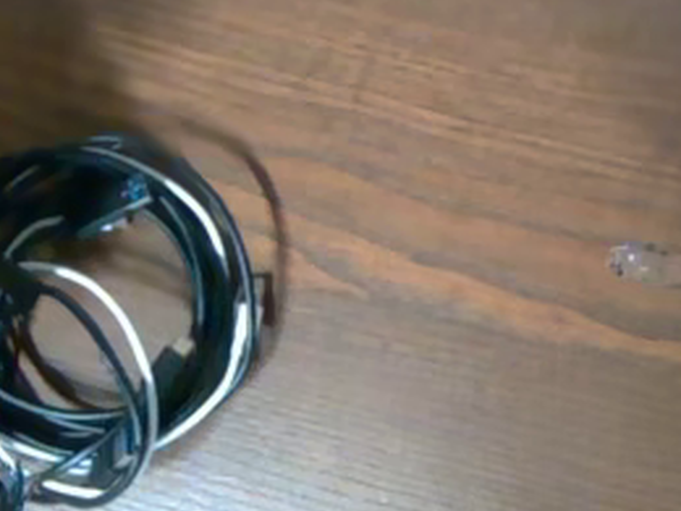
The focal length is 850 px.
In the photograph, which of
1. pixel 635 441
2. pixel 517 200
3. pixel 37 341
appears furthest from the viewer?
pixel 37 341

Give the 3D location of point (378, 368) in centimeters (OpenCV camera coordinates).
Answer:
(1.7, 4.9, 37.0)

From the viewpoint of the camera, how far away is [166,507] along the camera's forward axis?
37.6 cm

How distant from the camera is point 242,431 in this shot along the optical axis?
0.375 meters

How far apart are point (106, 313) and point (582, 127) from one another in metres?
0.229

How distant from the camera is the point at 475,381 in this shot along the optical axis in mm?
362

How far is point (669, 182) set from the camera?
1.183 feet

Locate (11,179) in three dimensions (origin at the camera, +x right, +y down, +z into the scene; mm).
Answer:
(-142, -33, 385)

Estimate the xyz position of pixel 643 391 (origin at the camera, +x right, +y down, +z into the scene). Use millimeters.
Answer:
(129, 58, 350)

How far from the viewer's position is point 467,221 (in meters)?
0.372

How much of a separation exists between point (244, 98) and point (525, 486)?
0.213m

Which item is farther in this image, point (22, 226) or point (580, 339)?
point (22, 226)

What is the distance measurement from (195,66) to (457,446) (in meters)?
0.210

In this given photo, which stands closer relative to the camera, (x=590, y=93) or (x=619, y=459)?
(x=619, y=459)

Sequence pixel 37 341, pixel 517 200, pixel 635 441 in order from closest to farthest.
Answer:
1. pixel 635 441
2. pixel 517 200
3. pixel 37 341

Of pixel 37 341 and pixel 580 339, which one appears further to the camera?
pixel 37 341

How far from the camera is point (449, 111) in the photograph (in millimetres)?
381

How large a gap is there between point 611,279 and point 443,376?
8.4 cm

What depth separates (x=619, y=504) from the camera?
34.5 centimetres

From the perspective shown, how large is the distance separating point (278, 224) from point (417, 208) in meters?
0.063

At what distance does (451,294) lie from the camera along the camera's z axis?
1.210 ft

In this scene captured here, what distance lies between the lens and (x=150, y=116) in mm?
403

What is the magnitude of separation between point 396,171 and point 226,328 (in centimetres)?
10.1
